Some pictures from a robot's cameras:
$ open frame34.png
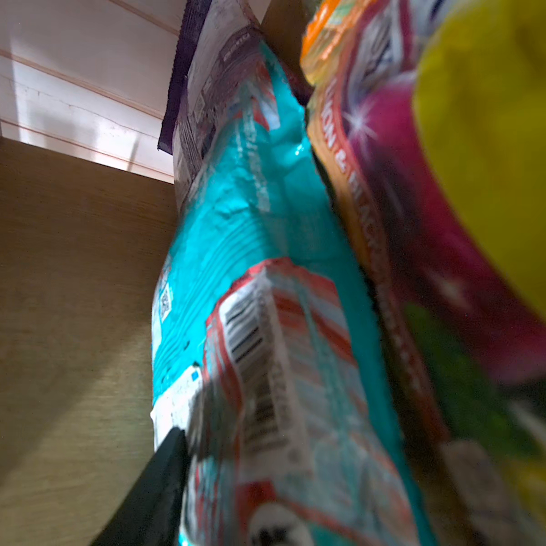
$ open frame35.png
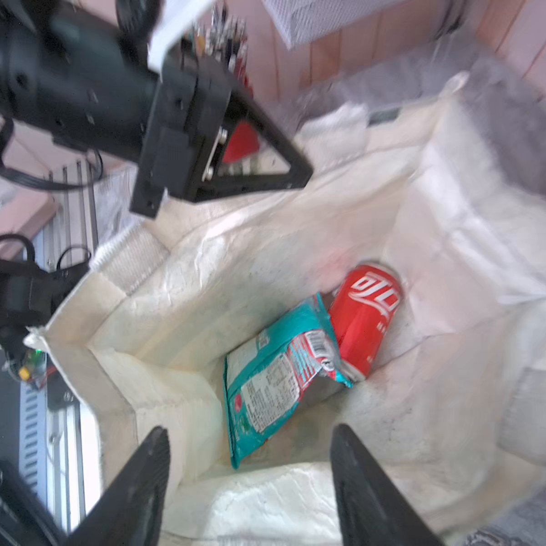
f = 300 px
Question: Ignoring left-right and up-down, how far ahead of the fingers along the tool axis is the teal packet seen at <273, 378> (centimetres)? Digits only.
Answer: 16.1

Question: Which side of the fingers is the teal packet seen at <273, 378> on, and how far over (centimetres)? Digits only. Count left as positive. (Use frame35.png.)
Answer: -2.7

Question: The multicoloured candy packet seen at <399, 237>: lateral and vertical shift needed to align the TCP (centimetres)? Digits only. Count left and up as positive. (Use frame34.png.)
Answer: (-2.7, 6.9)

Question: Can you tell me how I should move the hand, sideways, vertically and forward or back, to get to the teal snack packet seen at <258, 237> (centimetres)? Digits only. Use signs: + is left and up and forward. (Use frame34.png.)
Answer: (-0.4, 6.1, 0.7)

